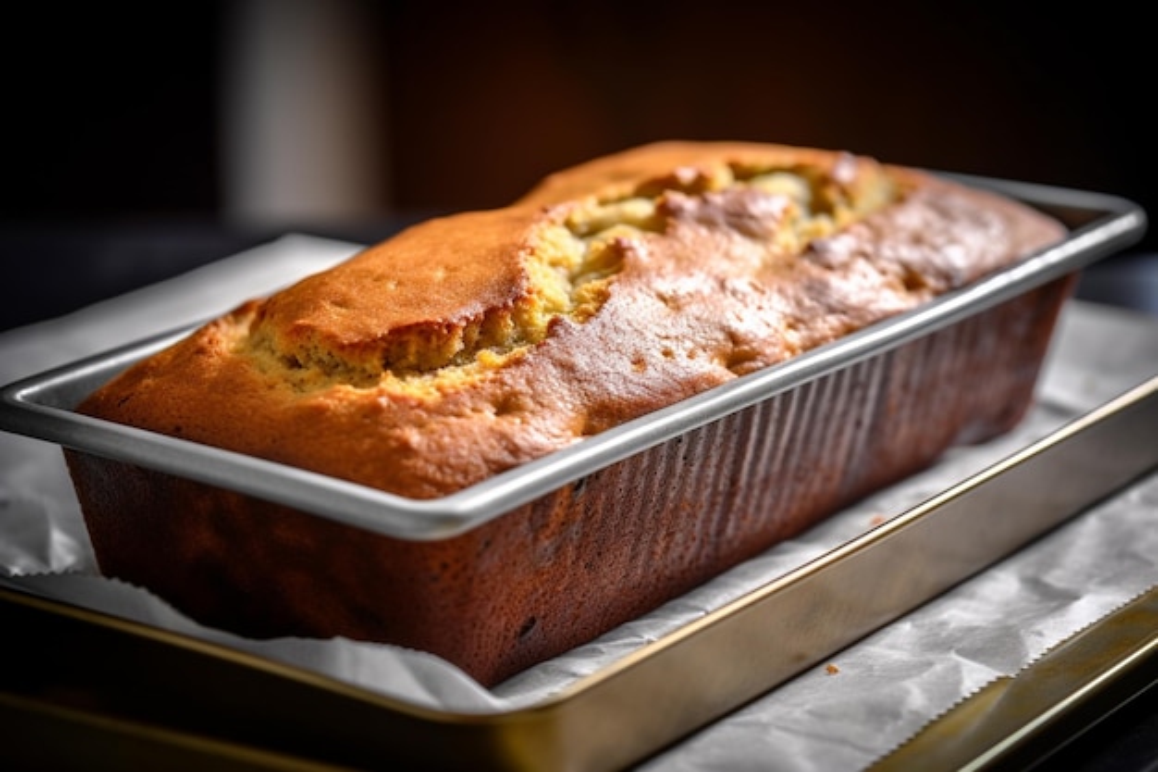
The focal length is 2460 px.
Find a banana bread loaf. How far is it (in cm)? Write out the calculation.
Position in the image: (550, 380)
Opposite edges: (98, 543), (1053, 224)
Span in the image = √((1053 - 98)² + (543 - 224)²) = 1007 px
Real span ≈ 20.0 cm
Distance = focal length × real span / span in the image = 2460 × 20.0 / 1007 = 48.9 cm
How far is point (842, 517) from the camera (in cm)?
55.1
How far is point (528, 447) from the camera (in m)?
0.459
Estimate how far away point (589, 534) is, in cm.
47.4
